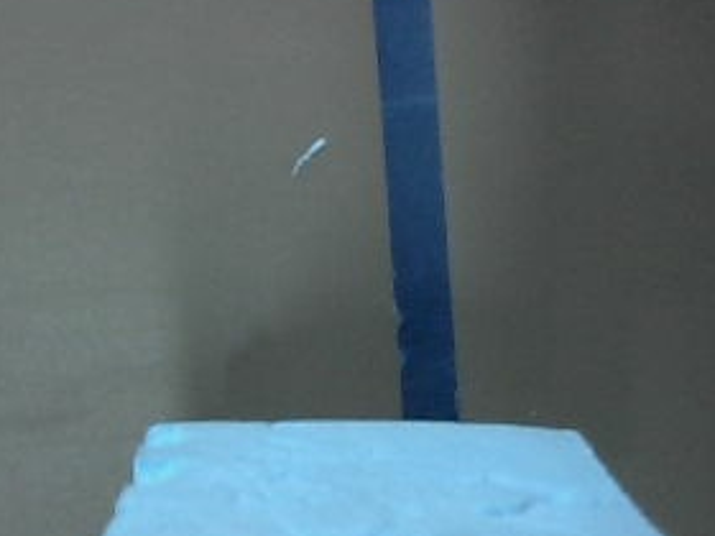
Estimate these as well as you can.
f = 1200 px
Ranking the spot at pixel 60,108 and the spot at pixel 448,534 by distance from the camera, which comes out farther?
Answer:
the spot at pixel 60,108
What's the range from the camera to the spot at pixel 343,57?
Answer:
0.203 m
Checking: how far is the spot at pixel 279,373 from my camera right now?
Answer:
0.209 m
